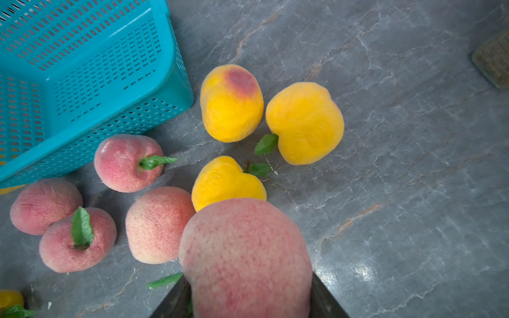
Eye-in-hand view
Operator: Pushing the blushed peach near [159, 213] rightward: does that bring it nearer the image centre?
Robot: yes
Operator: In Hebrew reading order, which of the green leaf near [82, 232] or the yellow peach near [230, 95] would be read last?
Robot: the green leaf
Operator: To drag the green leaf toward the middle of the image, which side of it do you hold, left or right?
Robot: right
